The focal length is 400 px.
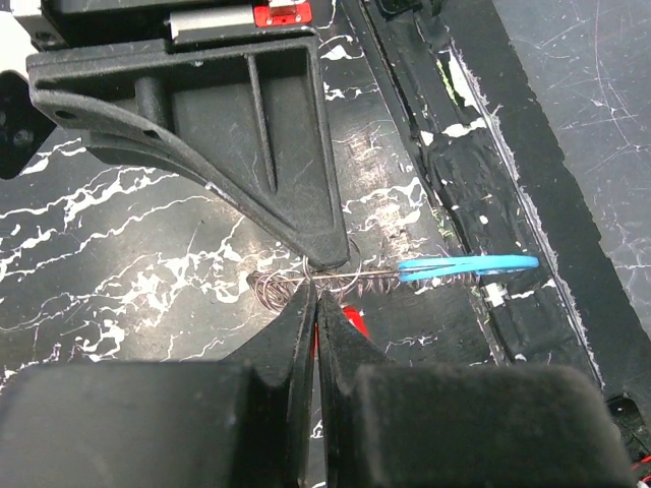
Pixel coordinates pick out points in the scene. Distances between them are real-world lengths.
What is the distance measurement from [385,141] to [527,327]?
0.710ft

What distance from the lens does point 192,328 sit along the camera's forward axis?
0.365m

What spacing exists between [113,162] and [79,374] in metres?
0.172

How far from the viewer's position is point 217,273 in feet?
1.213

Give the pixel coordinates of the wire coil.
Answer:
(290, 286)

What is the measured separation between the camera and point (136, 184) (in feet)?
1.250

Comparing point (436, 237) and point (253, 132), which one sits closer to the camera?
point (253, 132)

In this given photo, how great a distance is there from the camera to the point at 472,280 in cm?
36.8

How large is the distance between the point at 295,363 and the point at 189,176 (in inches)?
4.63

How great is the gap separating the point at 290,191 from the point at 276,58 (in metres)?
0.047

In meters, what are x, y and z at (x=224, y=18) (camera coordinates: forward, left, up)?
(0.136, 0.032, 0.078)

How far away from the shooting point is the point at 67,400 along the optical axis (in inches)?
1.25

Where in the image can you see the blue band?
[469, 268]

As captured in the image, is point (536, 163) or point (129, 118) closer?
point (129, 118)

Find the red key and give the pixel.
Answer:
[356, 321]

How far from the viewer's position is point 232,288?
0.368 meters

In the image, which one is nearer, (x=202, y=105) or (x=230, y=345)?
(x=202, y=105)

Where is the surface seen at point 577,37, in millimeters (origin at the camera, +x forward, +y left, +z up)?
(389, -256, 207)

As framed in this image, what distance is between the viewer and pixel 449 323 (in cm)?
36.1

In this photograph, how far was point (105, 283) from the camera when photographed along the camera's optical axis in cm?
37.1
